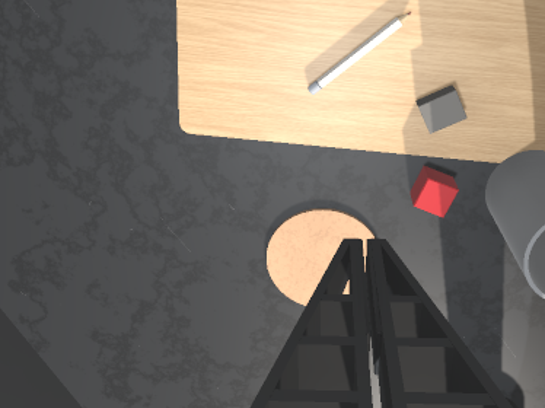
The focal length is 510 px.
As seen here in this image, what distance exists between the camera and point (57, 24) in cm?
40.2

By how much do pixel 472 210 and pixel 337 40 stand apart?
0.187 meters

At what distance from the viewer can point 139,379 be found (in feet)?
1.848

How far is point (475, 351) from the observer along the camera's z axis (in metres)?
0.490

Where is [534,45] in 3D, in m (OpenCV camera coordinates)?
(0.198, -0.120, 0.353)

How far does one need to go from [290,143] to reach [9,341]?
397 millimetres

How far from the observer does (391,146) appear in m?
0.407

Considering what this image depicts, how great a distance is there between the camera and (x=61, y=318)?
53.9 cm

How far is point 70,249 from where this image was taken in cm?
50.0

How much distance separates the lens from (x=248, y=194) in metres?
0.447

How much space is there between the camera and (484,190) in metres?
0.413

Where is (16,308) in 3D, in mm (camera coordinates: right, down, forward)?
(-246, 97, 541)
